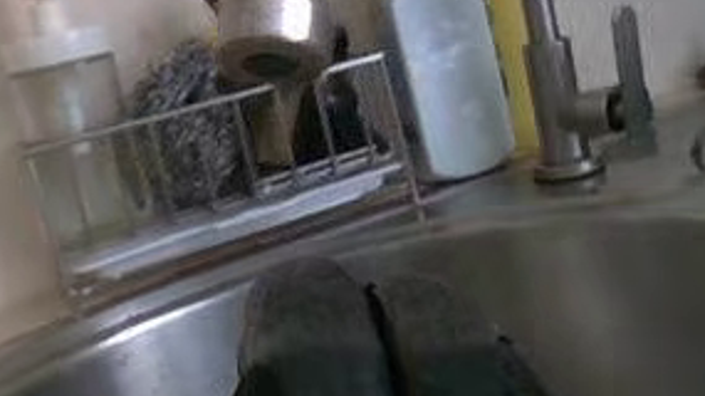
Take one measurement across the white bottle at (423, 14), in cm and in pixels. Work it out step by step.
True span: about 6.2 cm
Edges: (378, 25), (484, 0)
Span in pixels = sqrt((484 - 378)^2 + (25 - 0)^2) = 109 px
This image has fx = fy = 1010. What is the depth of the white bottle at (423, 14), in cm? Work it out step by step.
Depth = focal length * true span / span in pixels = 1010 * 6.2 / 109 = 57.4 cm
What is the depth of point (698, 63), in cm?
72.2
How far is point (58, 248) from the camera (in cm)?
52.1
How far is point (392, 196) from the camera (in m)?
0.562
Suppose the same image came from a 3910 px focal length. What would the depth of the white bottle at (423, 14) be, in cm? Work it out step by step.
Depth = focal length * true span / span in pixels = 3910 * 6.2 / 109 = 222.4 cm
